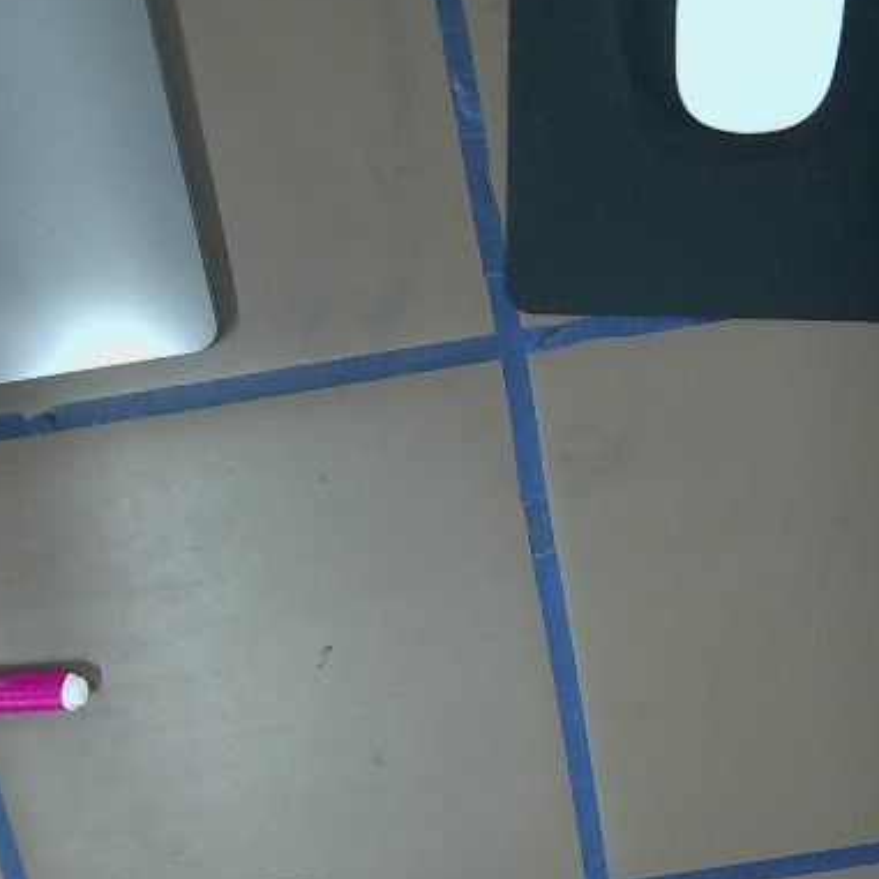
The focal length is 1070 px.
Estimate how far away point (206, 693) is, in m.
0.44
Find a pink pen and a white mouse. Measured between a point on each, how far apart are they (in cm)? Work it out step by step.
Pink pen: pixel (42, 690), depth ≈ 42.9 cm
White mouse: pixel (755, 21), depth ≈ 37.7 cm
Gap across the image ≈ 36.8 cm
Depth gap = 42.9 - 37.7 = 5.2 cm
Total distance = √(gap across the image² + depth gap²) = √(36.8² + 5.2²) = 37.2 cm
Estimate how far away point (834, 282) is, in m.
0.41
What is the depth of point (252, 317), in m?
0.41
